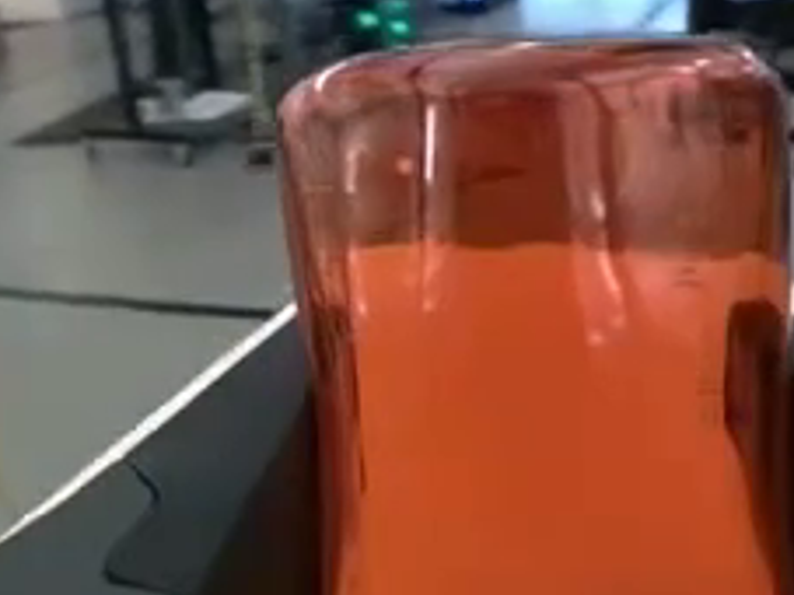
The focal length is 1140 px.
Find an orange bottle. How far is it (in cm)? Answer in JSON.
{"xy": [536, 187], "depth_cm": 8.4}
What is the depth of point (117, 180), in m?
4.053
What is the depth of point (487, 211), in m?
0.085
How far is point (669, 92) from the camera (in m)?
0.085
